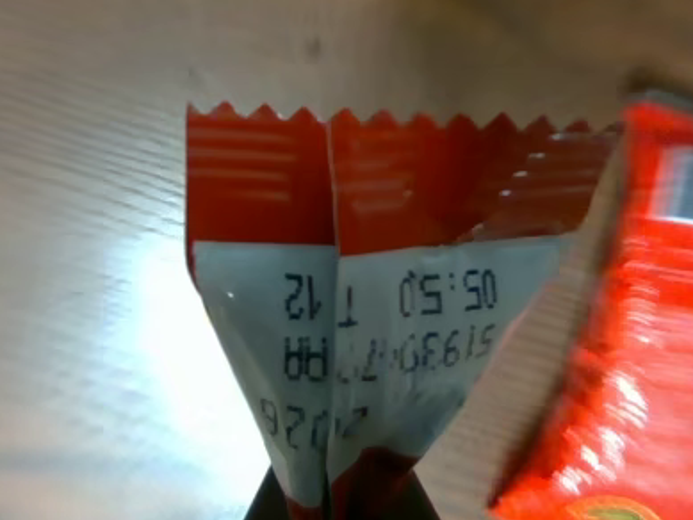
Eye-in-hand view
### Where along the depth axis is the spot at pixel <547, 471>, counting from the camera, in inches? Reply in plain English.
The spot at pixel <547, 471> appears at a camera distance of 7.8 inches.

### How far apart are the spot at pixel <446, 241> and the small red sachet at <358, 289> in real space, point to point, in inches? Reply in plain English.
A string stretched from the spot at pixel <446, 241> to the small red sachet at <358, 289> would measure 0.5 inches.

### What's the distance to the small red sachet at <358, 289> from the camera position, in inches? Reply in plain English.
The z-distance from the camera to the small red sachet at <358, 289> is 2.6 inches.

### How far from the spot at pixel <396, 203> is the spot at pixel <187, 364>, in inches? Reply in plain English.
The estimated distance from the spot at pixel <396, 203> to the spot at pixel <187, 364> is 6.2 inches.

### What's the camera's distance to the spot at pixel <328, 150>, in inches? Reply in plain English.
The camera sees the spot at pixel <328, 150> at a depth of 2.7 inches.

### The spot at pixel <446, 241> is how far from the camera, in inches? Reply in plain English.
The spot at pixel <446, 241> has a depth from the camera of 2.8 inches.

